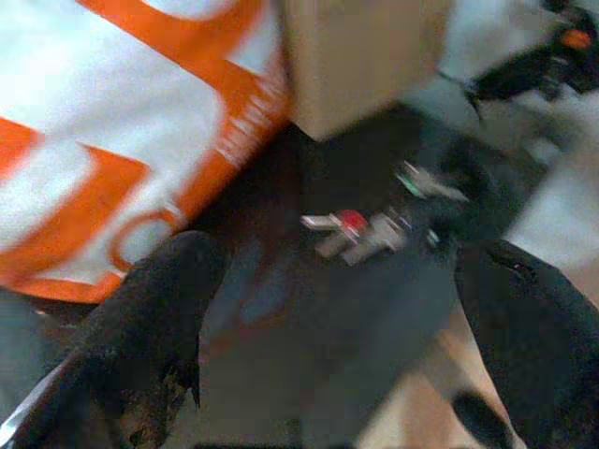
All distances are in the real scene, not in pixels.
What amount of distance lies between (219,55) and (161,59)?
45 millimetres

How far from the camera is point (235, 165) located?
323mm

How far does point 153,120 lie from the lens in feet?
0.777

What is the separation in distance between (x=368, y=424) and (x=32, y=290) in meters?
0.247

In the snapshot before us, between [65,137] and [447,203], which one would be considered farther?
[447,203]

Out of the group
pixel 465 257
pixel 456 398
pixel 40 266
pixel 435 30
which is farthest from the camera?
pixel 456 398

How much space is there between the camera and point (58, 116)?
0.198 m

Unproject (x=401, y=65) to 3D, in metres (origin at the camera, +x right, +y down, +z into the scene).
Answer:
(0.099, -0.158, 0.377)

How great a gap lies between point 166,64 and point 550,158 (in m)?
0.346

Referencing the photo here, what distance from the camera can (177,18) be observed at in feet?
0.709

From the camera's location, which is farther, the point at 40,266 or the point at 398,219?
the point at 398,219

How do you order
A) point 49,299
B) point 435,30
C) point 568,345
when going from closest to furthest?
point 568,345, point 49,299, point 435,30

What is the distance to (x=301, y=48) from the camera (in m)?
0.313

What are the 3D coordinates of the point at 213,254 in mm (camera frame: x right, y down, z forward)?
(-22, 8, 94)

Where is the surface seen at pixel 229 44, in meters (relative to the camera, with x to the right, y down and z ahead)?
(-0.049, -0.122, 0.255)

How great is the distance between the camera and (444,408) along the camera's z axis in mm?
732

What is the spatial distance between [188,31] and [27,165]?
0.118m

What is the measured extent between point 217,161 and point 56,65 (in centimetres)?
13.0

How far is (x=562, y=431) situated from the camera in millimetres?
64

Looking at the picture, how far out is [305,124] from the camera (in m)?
0.382

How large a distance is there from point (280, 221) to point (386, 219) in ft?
0.297

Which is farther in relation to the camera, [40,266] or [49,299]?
[49,299]

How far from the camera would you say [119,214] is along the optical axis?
254 mm
